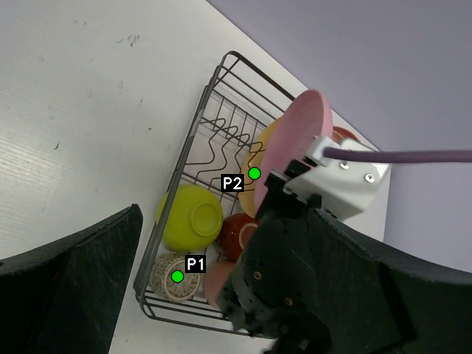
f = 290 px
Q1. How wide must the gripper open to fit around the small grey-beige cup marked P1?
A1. 2.9 inches

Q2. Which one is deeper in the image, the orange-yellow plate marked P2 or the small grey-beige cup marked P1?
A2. The orange-yellow plate

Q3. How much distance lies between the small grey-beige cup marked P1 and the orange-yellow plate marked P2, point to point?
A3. 8.2 inches

